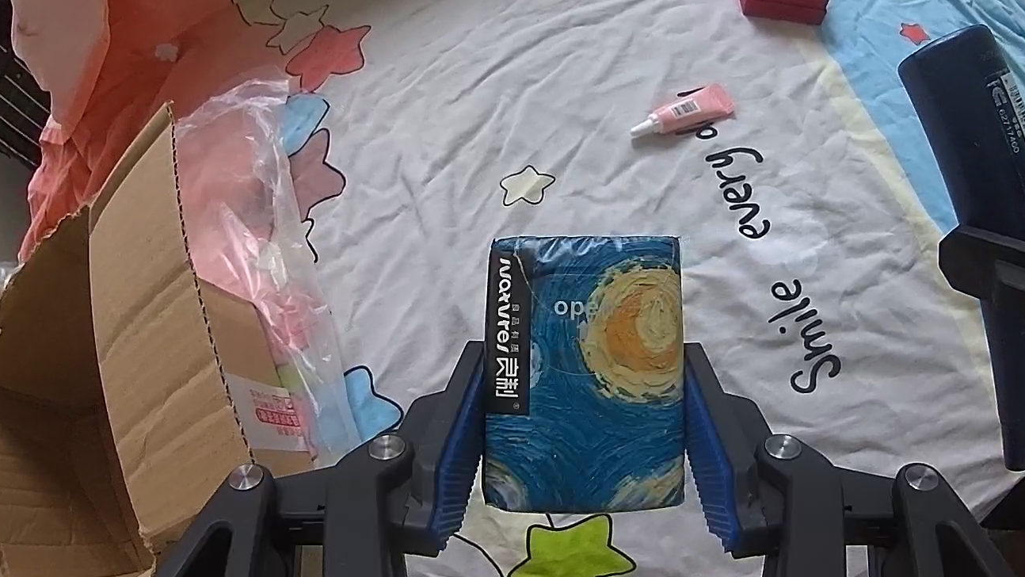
Query: From this photo, how wide is the blue tissue pack at x=585, y=338 (cm)? No need to be exact.
Result: About 4 centimetres.
Query: Which one is less deep in the scene, the small pink tube at x=709, y=102 or the blue tissue pack at x=585, y=338?
Result: It's the blue tissue pack.
